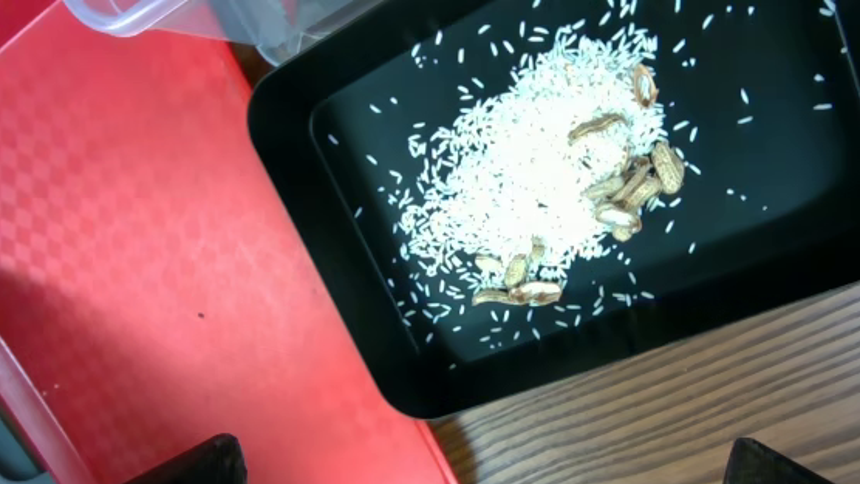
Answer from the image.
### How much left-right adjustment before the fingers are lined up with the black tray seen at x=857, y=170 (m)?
Right: 0.170 m

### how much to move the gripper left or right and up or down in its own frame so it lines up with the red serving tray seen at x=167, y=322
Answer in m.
Left: 0.208 m, then down: 0.091 m

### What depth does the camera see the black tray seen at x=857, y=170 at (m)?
Approx. 0.227 m

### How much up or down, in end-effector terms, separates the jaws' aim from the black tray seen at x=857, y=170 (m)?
Up: 0.021 m

